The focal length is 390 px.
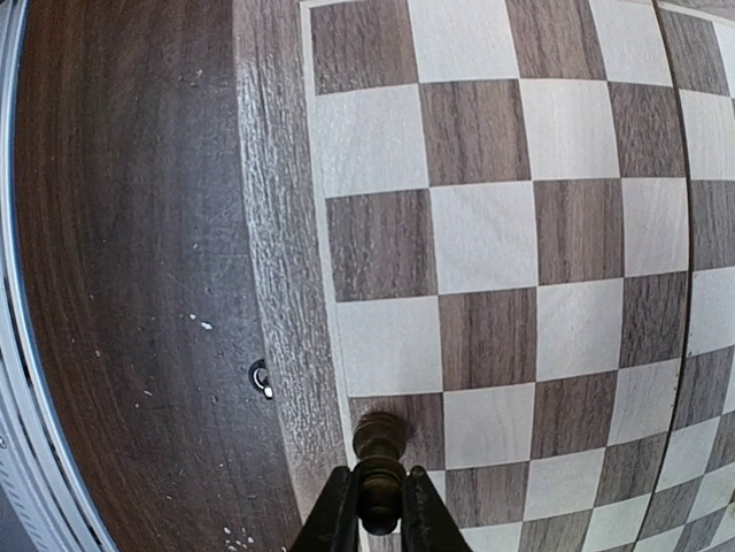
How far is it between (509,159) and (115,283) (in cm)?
16.4

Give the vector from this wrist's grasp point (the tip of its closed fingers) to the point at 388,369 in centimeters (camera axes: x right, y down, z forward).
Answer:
(0.3, -2.5, 2.3)

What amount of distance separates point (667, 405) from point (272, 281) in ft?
0.475

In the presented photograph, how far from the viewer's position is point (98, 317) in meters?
0.151

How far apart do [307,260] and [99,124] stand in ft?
0.410

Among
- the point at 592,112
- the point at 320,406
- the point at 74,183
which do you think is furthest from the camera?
the point at 74,183

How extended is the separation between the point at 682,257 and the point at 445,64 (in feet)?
0.321

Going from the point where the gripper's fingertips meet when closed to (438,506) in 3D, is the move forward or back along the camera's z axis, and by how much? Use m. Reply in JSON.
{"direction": "back", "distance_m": 0.022}

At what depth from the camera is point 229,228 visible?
13.9cm

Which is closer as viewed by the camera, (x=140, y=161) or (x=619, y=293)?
(x=619, y=293)

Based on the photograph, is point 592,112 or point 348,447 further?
point 348,447

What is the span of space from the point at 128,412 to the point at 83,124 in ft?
0.459

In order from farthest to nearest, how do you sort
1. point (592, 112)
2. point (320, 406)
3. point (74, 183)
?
point (74, 183)
point (320, 406)
point (592, 112)

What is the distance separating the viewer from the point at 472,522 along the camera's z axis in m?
0.122

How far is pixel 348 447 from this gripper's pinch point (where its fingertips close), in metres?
0.031

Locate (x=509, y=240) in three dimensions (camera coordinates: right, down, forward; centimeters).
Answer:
(3.9, -0.9, 10.6)

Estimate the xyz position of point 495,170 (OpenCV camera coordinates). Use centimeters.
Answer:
(3.4, -2.9, 10.4)

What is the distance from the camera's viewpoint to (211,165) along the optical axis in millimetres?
136

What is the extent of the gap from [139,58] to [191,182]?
0.067 metres

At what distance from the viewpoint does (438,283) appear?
0.361 feet

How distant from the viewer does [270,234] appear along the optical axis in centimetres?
11.3

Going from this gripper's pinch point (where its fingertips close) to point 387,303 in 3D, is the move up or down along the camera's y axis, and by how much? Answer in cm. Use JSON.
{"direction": "up", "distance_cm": 4.6}

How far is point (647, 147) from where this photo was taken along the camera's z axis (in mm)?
97

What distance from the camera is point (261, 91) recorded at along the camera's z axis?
10.6 centimetres

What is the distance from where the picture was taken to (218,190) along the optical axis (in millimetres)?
137

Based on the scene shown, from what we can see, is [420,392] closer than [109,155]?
Yes

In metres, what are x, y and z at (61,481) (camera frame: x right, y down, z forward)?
(-0.208, 0.138, 0.176)
